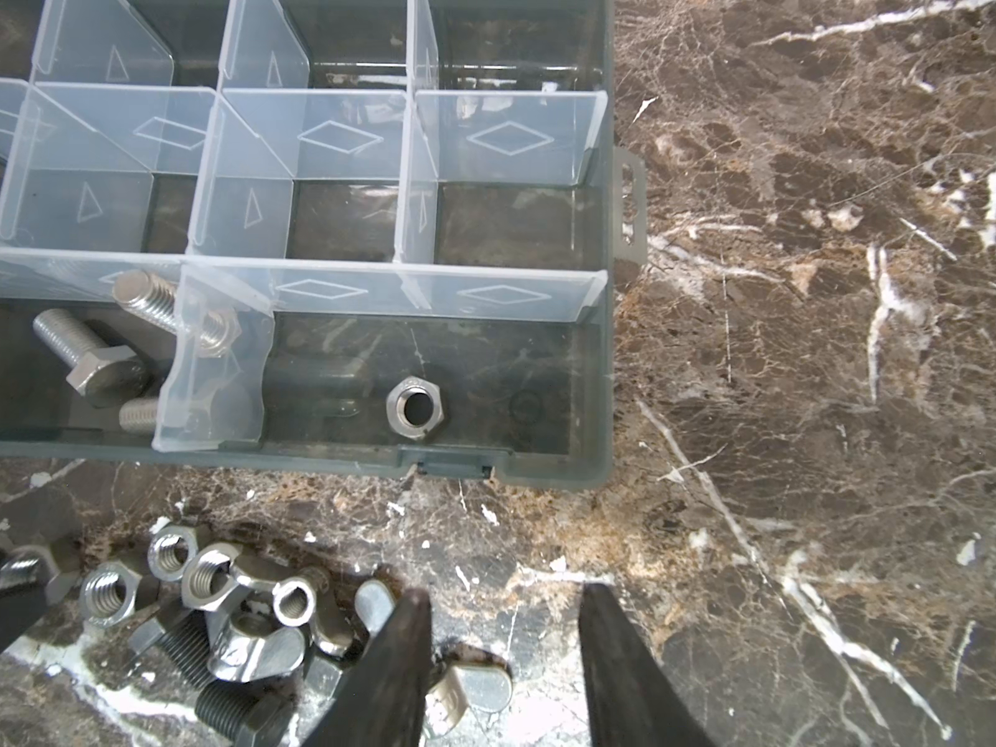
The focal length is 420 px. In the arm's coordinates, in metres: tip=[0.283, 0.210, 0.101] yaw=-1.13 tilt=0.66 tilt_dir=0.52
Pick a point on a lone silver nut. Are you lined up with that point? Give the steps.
Lone silver nut: at (414, 408)
Going straight down, the gripper lands at: (514, 534)
Gap right in the picture ≈ -0.045 m
Gap up in the picture ≈ 0.051 m
Picture right, in the arm's axes = (cos(yaw), sin(yaw)) = (cos(-1.13), sin(-1.13)) = (0.427, -0.904)
Picture up, in the arm's axes = (-sin(yaw), cos(yaw)) = (0.904, 0.427)
Move = gap right * picture right + gap up * picture up = -0.045 * (0.427, -0.904) + 0.051 * (0.904, 0.427) = (0.027, 0.062) m
New position = tip + move = (0.283, 0.210) + (0.027, 0.062) = (0.310, 0.272) m
Distance to move = sqrt(0.027^2 + 0.062^2) = 0.068 m
Lined up (within 0.02 m)? 0.068 >= 0.02, so no
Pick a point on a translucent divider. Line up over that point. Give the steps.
Translucent divider: at (213, 361)
Going straight down, the gripper lands at: (514, 534)
Gap right in the picture ≈ -0.112 m
Gap up in the picture ≈ 0.065 m
Picture right, in the arm's axes = (cos(yaw), sin(yaw)) = (cos(-1.13), sin(-1.13)) = (0.427, -0.904)
Picture up, in the arm's axes = (-sin(yaw), cos(yaw)) = (0.904, 0.427)
Move = gap right * picture right + gap up * picture up = -0.112 * (0.427, -0.904) + 0.065 * (0.904, 0.427) = (0.011, 0.129) m
New position = tip + move = (0.283, 0.210) + (0.011, 0.129) = (0.294, 0.339) m
Distance to move = sqrt(0.011^2 + 0.129^2) = 0.129 m
Already lined up (within 0.02 m)? 0.129 >= 0.02, so no
